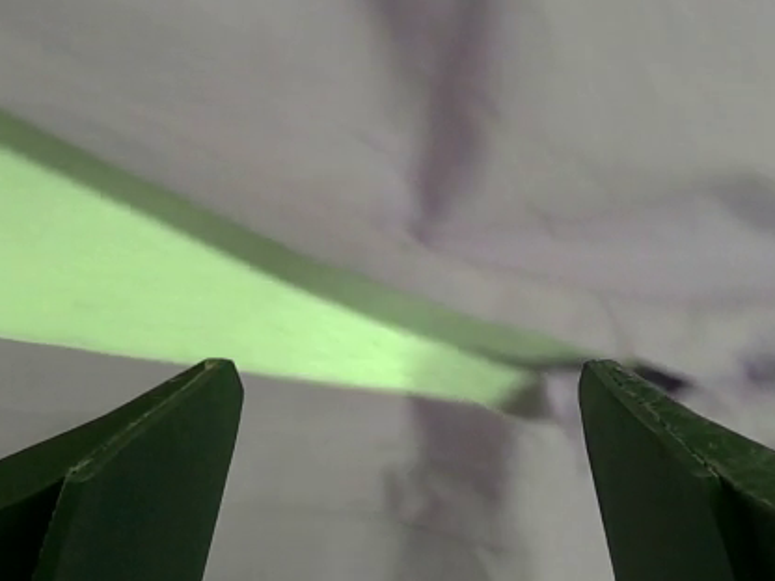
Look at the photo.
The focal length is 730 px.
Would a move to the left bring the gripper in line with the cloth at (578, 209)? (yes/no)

No.

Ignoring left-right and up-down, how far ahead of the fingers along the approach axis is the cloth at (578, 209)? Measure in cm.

9.3 cm.

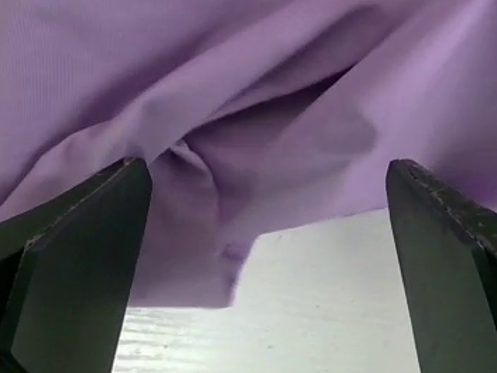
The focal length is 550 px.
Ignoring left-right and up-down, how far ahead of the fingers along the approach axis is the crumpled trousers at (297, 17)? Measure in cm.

4.0 cm.

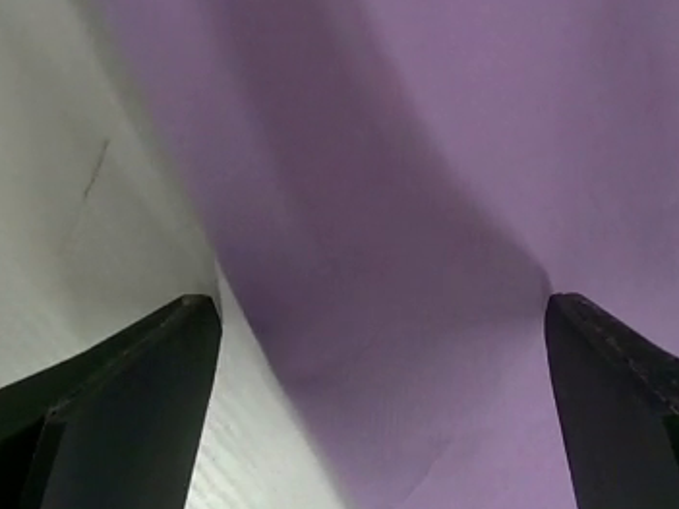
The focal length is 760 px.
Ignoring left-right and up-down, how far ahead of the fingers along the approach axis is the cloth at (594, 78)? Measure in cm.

3.4 cm.

